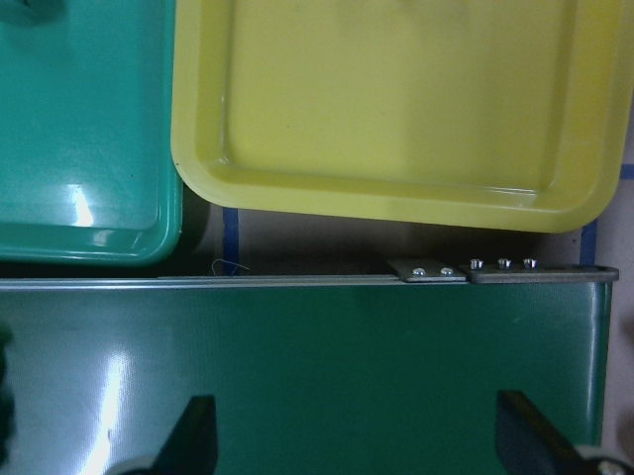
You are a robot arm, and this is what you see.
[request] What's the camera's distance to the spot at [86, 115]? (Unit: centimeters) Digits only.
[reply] 28.9
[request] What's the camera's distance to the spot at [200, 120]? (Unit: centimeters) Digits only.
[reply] 26.7
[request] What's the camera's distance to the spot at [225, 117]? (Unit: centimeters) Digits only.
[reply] 28.8
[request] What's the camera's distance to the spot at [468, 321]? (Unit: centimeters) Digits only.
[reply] 24.0
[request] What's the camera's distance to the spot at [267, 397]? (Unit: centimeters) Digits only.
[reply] 24.2
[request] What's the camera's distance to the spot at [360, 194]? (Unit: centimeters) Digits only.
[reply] 27.2
